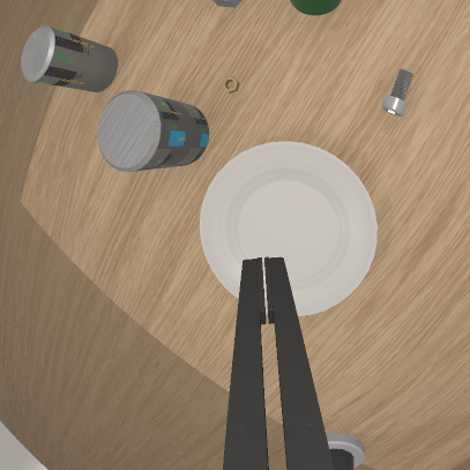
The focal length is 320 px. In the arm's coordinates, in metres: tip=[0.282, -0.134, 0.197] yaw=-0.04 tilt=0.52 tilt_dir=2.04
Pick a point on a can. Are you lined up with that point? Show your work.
Can: at (150, 132)
Spot straight below the gripper: (311, 197)
Offset right in the image ~ -0.118 m
Offset up in the image ~ 0.073 m
Image right, in the arm's axes = (cos(yaw), sin(yaw)) = (cos(-0.04), sin(-0.04)) = (0.999, -0.040)
Image up, in the arm's axes = (-sin(yaw), cos(yaw)) = (0.040, 0.999)
Move = offset right * image right + offset up * image up = -0.118 * (0.999, -0.040) + 0.073 * (0.040, 0.999) = (-0.115, 0.078) m
Target = tip + move = (0.282, -0.134) + (-0.115, 0.078) = (0.167, -0.056) m
Distance to move = sqrt((-0.115)**2 + 0.078**2) = 0.139 m
Lined up (within 0.02 m)? 0.139 >= 0.02, so no
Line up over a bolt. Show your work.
Bolt: at (398, 94)
Spot straight below the gripper: (311, 197)
Offset right in the image ~ 0.095 m
Offset up in the image ~ 0.102 m
Image right, in the arm's axes = (cos(yaw), sin(yaw)) = (cos(-0.04), sin(-0.04)) = (0.999, -0.040)
Image up, in the arm's axes = (-sin(yaw), cos(yaw)) = (0.040, 0.999)
Move = offset right * image right + offset up * image up = 0.095 * (0.999, -0.040) + 0.102 * (0.040, 0.999) = (0.099, 0.098) m
Target = tip + move = (0.282, -0.134) + (0.099, 0.098) = (0.381, -0.036) m
Distance to move = sqrt(0.099**2 + 0.098**2) = 0.139 m
Lined up to begin with (within 0.02 m)? 0.139 >= 0.02, so no
